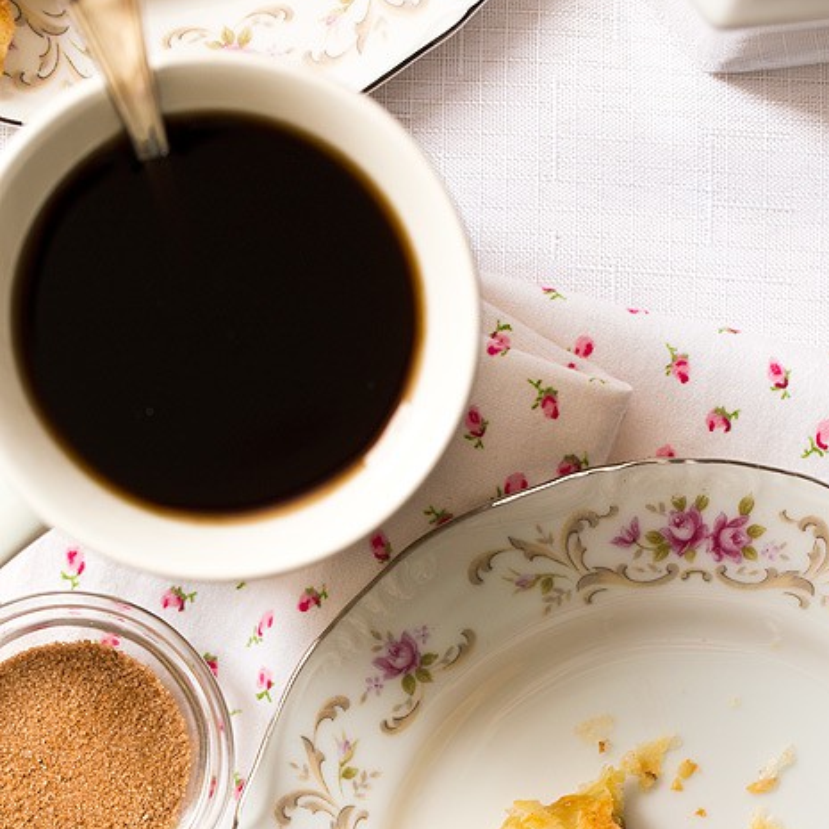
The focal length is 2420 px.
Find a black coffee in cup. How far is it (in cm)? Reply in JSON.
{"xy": [216, 316], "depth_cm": 48.1}
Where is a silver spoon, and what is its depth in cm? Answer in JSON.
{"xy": [120, 54], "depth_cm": 46.2}
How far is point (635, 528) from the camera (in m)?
0.553
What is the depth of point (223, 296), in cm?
48.1
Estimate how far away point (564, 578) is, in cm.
55.7
